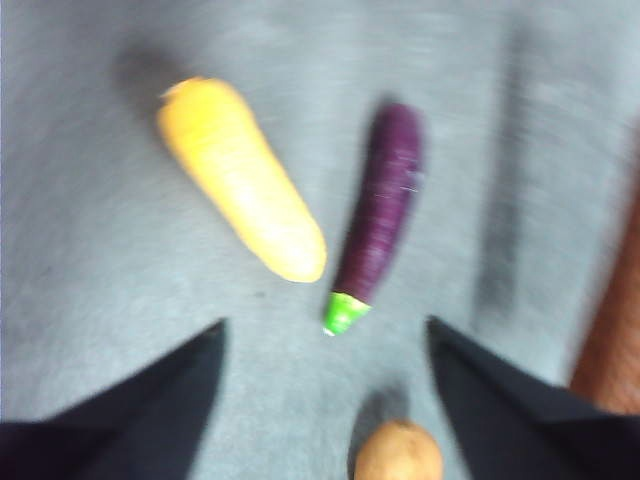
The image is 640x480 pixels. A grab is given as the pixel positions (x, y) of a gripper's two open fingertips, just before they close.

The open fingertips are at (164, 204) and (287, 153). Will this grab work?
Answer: Yes

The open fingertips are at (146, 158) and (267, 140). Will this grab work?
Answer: Yes

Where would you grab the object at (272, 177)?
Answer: [[203, 223], [280, 166]]

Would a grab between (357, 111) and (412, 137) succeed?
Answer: No

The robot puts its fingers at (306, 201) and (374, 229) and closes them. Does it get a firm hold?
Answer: No

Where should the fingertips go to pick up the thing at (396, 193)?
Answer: [[320, 220], [413, 220]]

